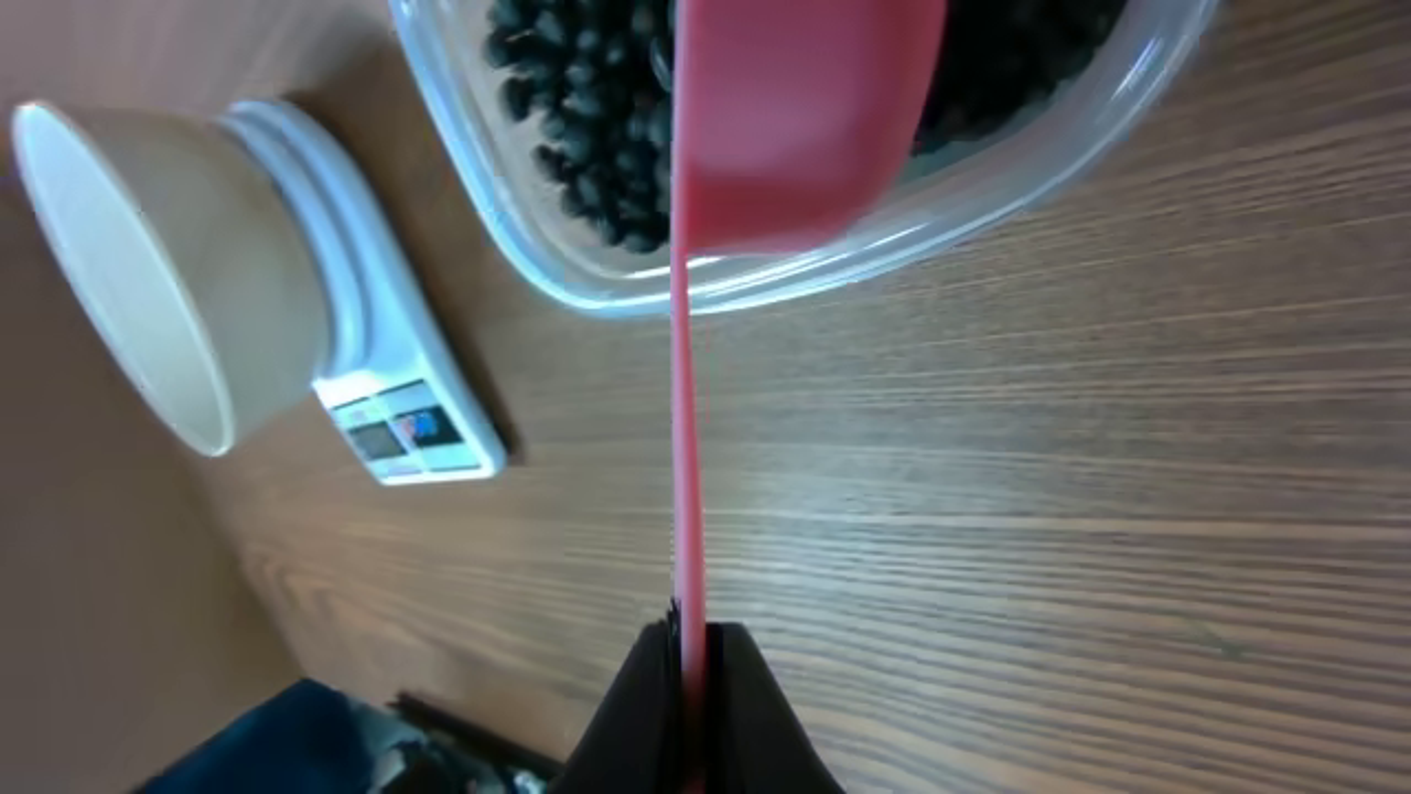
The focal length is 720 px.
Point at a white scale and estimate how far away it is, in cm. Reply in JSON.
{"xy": [404, 409], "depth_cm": 38.9}
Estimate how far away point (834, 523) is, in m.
0.260
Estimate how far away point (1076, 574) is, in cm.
20.9
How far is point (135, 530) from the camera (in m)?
0.908
